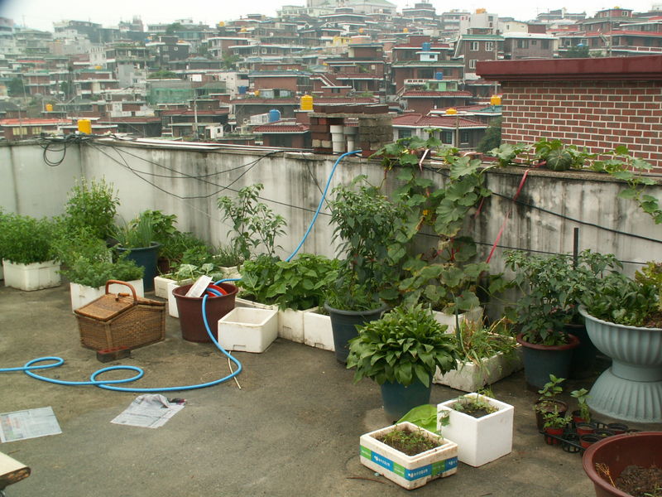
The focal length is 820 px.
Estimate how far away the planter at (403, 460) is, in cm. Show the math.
Edge pixels: (363, 434), (450, 475)
Real size ≈ 42.0 cm
Size in the image = √((450 − 363)² + (475 − 434)²) = 96 px
Distance = focal length × real size / size in the image = 820 × 42.0 / 96 = 358.8 cm
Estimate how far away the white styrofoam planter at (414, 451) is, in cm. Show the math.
Edge pixels: (363, 434), (452, 475)
Real size ≈ 42.4 cm
Size in the image = √((452 − 363)² + (475 − 434)²) = 98 px
Distance = focal length × real size / size in the image = 820 × 42.4 / 98 = 354.8 cm
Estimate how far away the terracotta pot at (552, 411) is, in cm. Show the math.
Edge pixels: (534, 413), (567, 413)
Real size ≈ 15.5 cm
Size in the image = 567 − 534 = 33 px
Distance = focal length × real size / size in the image = 820 × 15.5 / 33 = 385.2 cm
